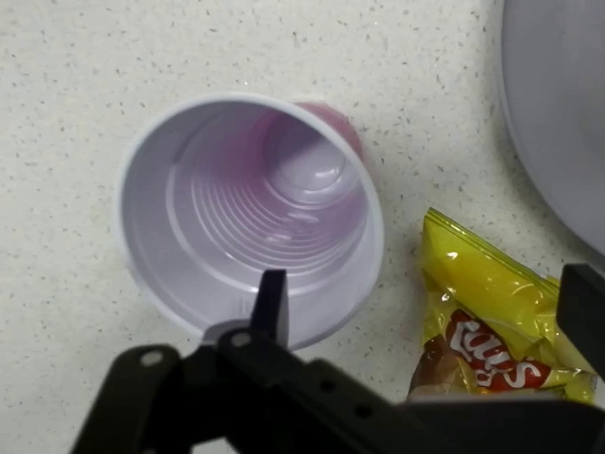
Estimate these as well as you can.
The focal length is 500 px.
[request] Which is closer to the camera if you compare the spot at pixel x=207, y=316 and the spot at pixel x=550, y=350?
[reply] the spot at pixel x=207, y=316
[request] From the camera's point of view, how much farther is the spot at pixel x=92, y=272 than the spot at pixel x=553, y=140?
[reply] 9.1 cm
[request] what depth is the spot at pixel x=300, y=40 at
[reply] 25.6 cm
[request] what depth is the spot at pixel x=482, y=185 at
[reply] 26.3 cm
